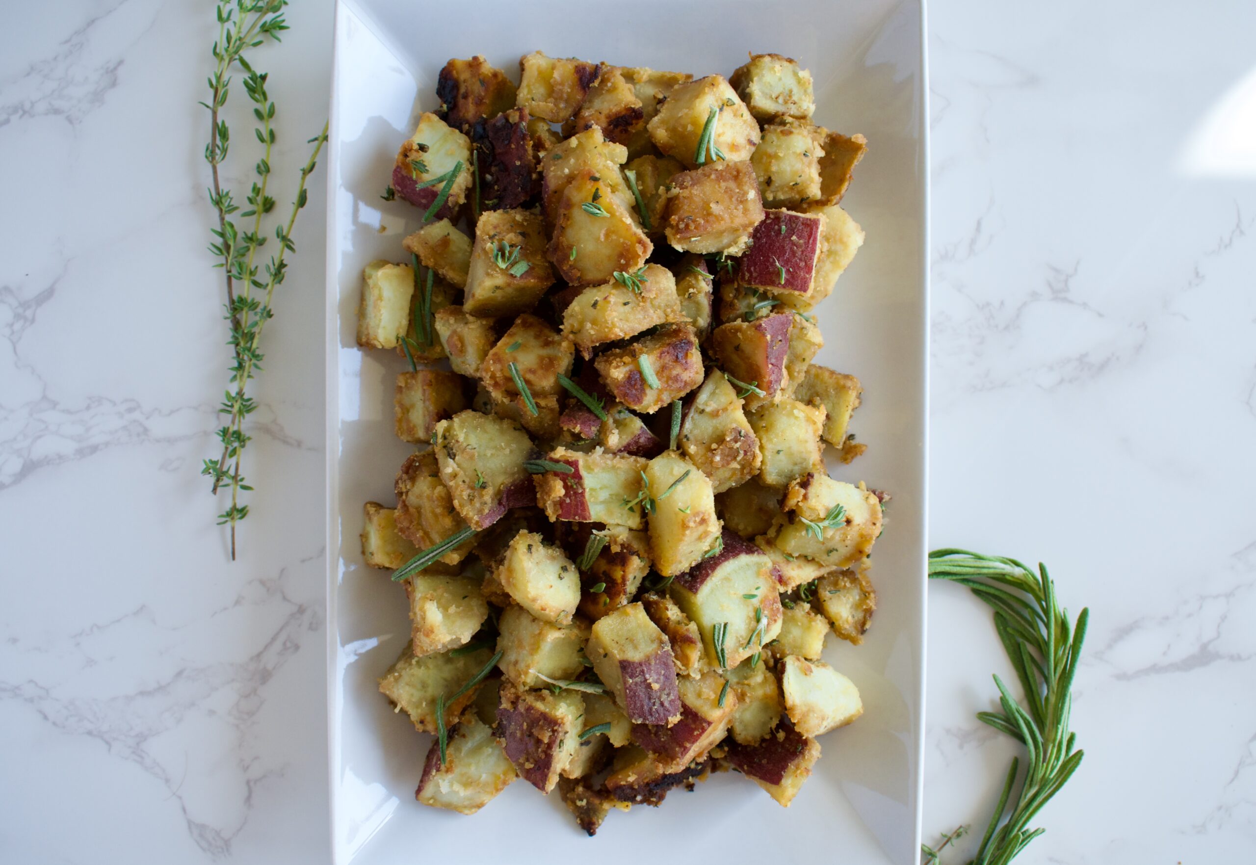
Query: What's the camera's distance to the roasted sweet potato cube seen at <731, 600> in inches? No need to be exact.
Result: 11
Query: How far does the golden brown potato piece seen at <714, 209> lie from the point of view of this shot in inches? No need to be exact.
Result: 10
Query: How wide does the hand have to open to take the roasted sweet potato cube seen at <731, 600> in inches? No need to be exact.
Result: 1
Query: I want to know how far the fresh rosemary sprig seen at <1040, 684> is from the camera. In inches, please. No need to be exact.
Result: 14
